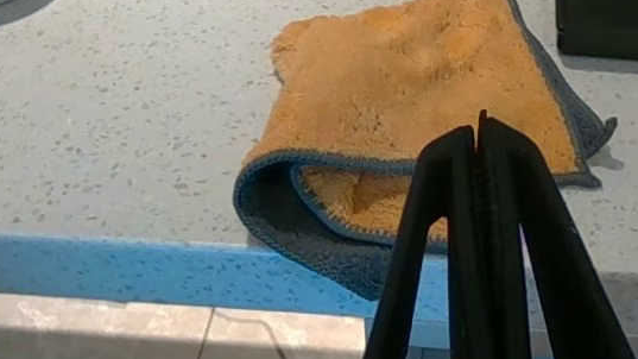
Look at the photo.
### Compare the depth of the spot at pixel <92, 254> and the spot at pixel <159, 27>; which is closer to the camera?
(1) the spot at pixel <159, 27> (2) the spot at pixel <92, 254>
2

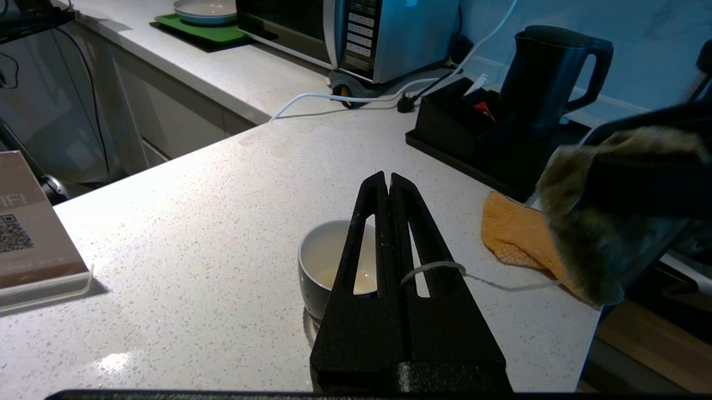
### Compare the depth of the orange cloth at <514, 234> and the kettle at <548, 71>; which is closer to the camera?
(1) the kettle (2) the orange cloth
2

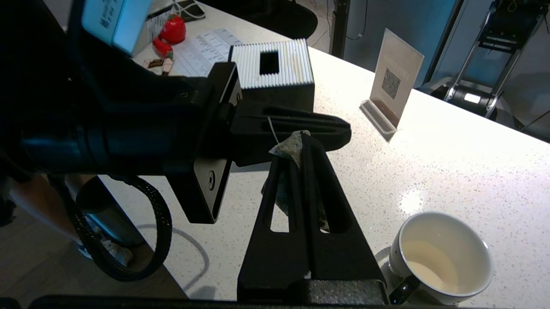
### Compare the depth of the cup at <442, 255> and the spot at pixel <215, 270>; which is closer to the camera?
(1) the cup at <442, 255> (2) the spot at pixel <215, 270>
1

